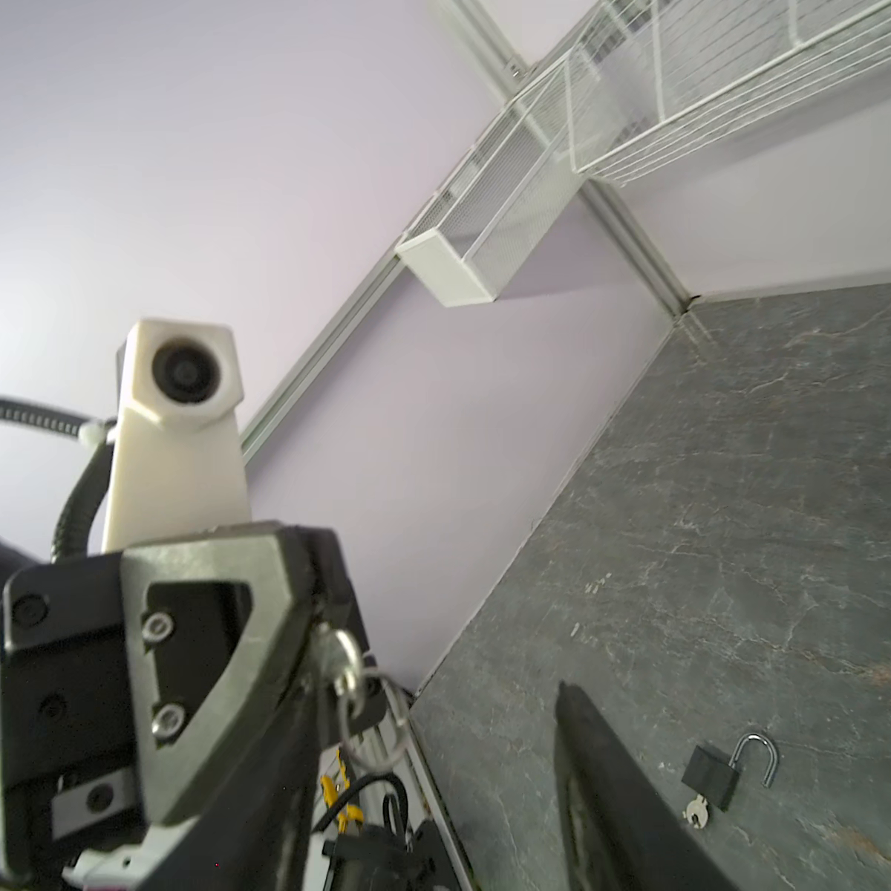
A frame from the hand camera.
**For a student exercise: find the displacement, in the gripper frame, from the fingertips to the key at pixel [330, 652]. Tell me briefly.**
The key at pixel [330, 652] is 2 cm to the left, 1 cm up and 1 cm forward.

